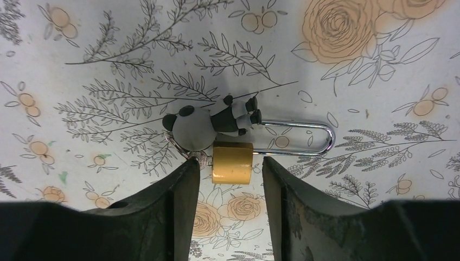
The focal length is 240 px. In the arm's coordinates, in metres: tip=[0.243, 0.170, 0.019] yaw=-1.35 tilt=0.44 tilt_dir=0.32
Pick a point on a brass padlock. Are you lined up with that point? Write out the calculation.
Brass padlock: pixel (233, 162)
Going straight down, the gripper lands at: (231, 160)
Offset right in the picture ≈ 0.002 m
Offset up in the picture ≈ -0.001 m
Picture right, in the arm's axes = (cos(yaw), sin(yaw)) = (cos(-1.35), sin(-1.35)) = (0.219, -0.976)
Picture up, in the arm's axes = (-sin(yaw), cos(yaw)) = (0.976, 0.219)
Move = offset right × picture right + offset up × picture up = 0.002 × (0.219, -0.976) + (-0.001) × (0.976, 0.219) = (-0.001, -0.002) m
Target = tip + move = (0.243, 0.170) + (-0.001, -0.002) = (0.242, 0.168) m
Length of the move = √((-0.001)² + (-0.002)²) = 0.002 m
Lined up (within 0.02 m)? 0.002 < 0.02, so yes
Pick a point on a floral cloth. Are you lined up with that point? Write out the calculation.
Floral cloth: pixel (353, 65)
Going straight down, the gripper lands at: (231, 160)
Offset right in the picture ≈ 0.071 m
Offset up in the picture ≈ 0.057 m
Picture right, in the arm's axes = (cos(yaw), sin(yaw)) = (cos(-1.35), sin(-1.35)) = (0.219, -0.976)
Picture up, in the arm's axes = (-sin(yaw), cos(yaw)) = (0.976, 0.219)
Move = offset right × picture right + offset up × picture up = 0.071 × (0.219, -0.976) + 0.057 × (0.976, 0.219) = (0.071, -0.057) m
Target = tip + move = (0.243, 0.170) + (0.071, -0.057) = (0.314, 0.113) m
Length of the move = √(0.071² + (-0.057)²) = 0.091 m
Lined up (within 0.02 m)? 0.091 ≥ 0.02, so no
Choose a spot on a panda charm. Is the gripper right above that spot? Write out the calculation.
Panda charm: pixel (194, 130)
Going straight down, the gripper lands at: (231, 160)
Offset right in the picture ≈ -0.020 m
Offset up in the picture ≈ 0.023 m
Picture right, in the arm's axes = (cos(yaw), sin(yaw)) = (cos(-1.35), sin(-1.35)) = (0.219, -0.976)
Picture up, in the arm's axes = (-sin(yaw), cos(yaw)) = (0.976, 0.219)
Move = offset right × picture right + offset up × picture up = -0.020 × (0.219, -0.976) + 0.023 × (0.976, 0.219) = (0.018, 0.025) m
Target = tip + move = (0.243, 0.170) + (0.018, 0.025) = (0.261, 0.195) m
Length of the move = √(0.018² + 0.025²) = 0.031 m
Lined up (within 0.02 m)? 0.031 ≥ 0.02, so no
